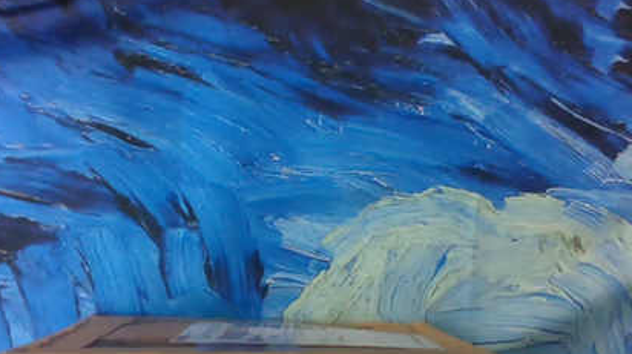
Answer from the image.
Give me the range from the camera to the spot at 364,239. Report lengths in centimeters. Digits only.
42.6
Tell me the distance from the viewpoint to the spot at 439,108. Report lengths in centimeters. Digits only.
43.6
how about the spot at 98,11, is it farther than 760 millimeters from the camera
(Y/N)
N
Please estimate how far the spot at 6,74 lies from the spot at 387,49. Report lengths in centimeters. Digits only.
23.6
